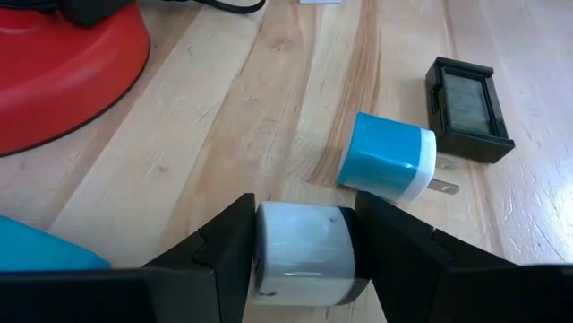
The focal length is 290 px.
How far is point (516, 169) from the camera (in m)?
0.154
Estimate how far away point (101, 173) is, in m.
0.132
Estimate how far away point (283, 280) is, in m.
0.086
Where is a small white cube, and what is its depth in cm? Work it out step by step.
Location: (300, 247)
Edges: (254, 253), (366, 256)
Size in pixels = √((366 − 254)² + (256 − 253)²) = 112 px
Actual size ≈ 3.5 cm
Depth = focal length × actual size / size in pixels = 290 × 3.5 / 112 = 9.1 cm
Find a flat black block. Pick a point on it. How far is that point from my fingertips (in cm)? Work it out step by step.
Where the fingertips would meet: at (314, 209), depth ≈ 10.9 cm
Flat black block: at (467, 108), depth ≈ 15.8 cm
Ahead = object depth − fingertip depth = 15.8 − 10.9 = 4.9 cm
Right of the fingertips ≈ 8.8 cm
Down from the fingertips ≈ -4.6 cm
Total distance = √(ahead² + right² + down²) = √(4.9² + 8.8² + (-4.6)²) = 11.1 cm
